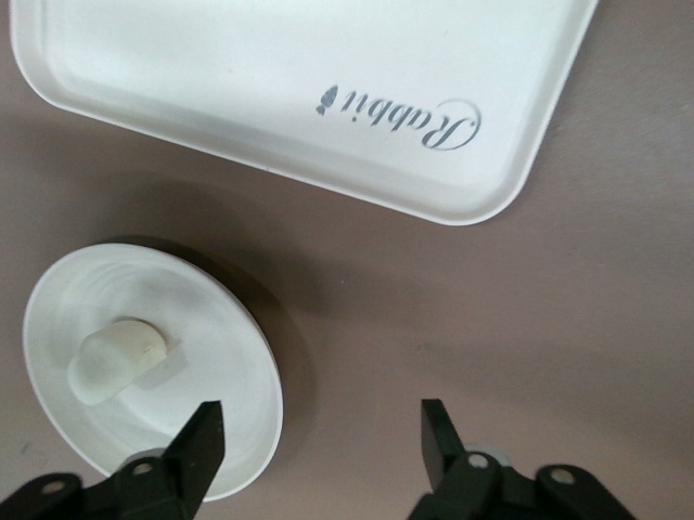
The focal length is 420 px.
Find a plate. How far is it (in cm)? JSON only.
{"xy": [104, 284], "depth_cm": 29.0}
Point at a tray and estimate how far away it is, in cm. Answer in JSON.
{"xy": [410, 107], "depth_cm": 22.2}
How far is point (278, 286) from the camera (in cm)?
27.2
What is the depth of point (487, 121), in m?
0.21
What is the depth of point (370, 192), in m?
0.24
